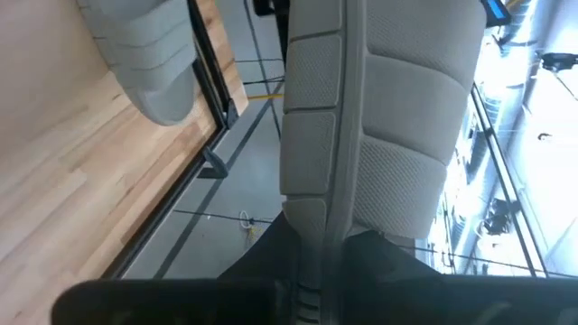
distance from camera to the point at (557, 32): 2.94 m.
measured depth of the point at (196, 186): 2.12 m.
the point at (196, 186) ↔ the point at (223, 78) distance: 1.51 m.
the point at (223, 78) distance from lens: 0.74 m.
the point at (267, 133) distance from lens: 3.26 m.
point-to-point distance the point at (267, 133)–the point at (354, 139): 3.21 m.
